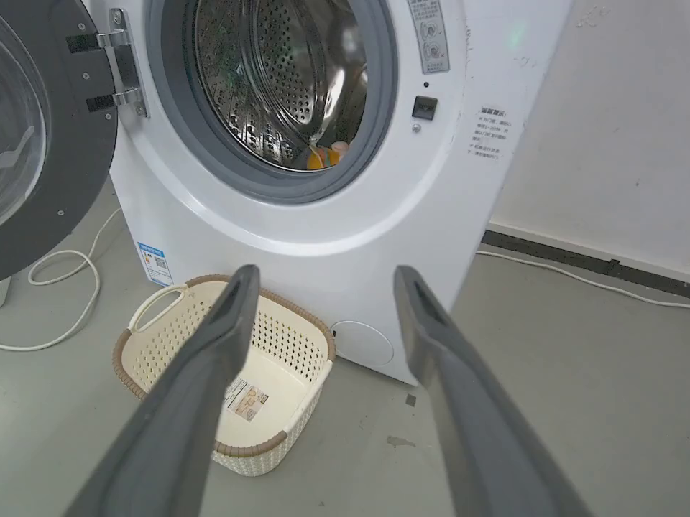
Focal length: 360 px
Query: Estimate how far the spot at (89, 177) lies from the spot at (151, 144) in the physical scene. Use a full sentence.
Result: distance from the spot at (151, 144) to the spot at (89, 177) is roughly 4.3in
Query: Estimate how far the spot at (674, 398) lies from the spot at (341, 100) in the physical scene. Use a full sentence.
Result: distance from the spot at (341, 100) to the spot at (674, 398) is roughly 35.2in
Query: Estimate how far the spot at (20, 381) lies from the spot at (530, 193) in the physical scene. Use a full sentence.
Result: distance from the spot at (530, 193) to the spot at (20, 381) is roughly 45.8in
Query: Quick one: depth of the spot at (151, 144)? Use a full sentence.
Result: The distance from the camera to the spot at (151, 144) is 21.1in.
